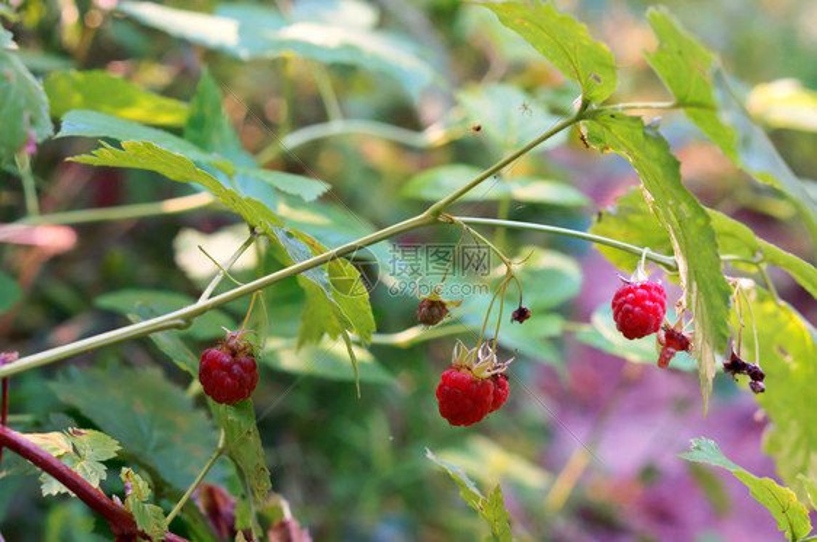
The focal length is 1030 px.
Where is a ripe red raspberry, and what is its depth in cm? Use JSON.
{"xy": [465, 397], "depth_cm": 25.8}
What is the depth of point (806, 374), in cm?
30.6
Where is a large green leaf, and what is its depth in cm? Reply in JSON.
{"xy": [271, 225], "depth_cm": 24.7}
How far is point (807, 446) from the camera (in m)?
0.31
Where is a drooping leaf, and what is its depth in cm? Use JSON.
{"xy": [678, 228], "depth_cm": 23.6}
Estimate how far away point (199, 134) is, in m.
0.34
